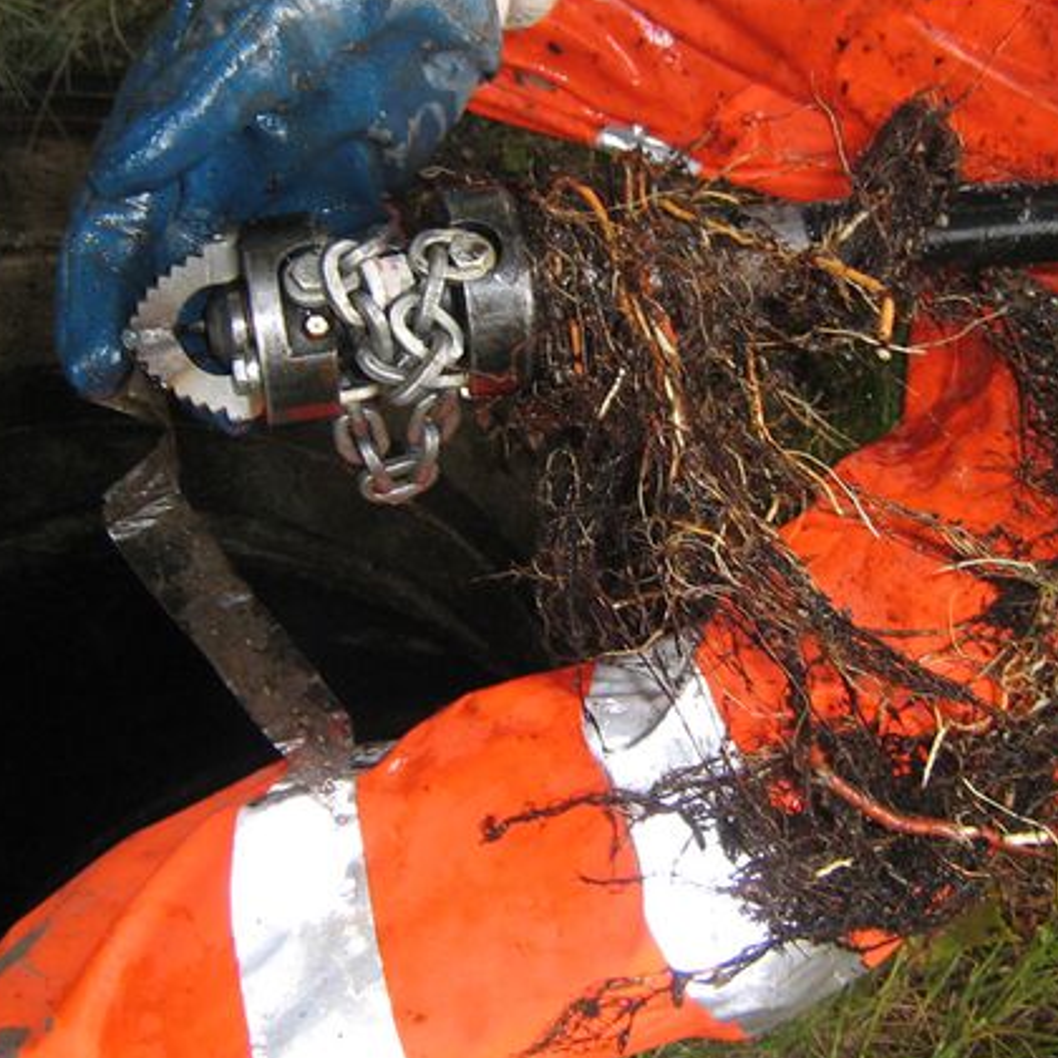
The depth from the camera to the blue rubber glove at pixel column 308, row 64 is 0.613 m.
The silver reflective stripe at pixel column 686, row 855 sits 0.624 m from the camera.
